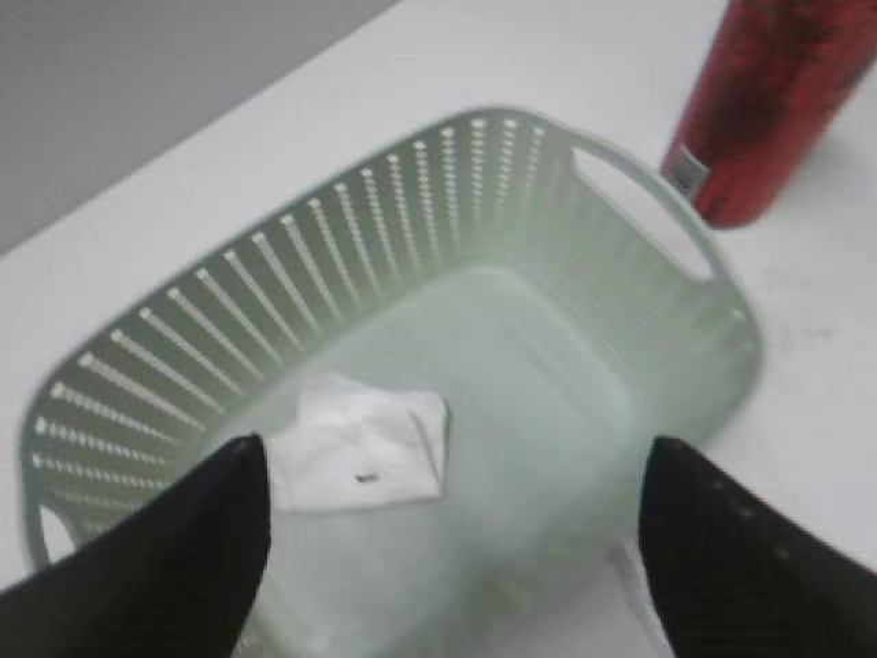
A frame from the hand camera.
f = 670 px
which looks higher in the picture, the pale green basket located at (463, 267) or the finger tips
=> the pale green basket located at (463, 267)
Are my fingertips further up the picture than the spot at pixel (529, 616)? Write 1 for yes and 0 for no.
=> 1
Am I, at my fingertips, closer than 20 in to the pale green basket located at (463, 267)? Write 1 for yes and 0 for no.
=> 1
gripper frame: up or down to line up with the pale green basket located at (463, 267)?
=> down
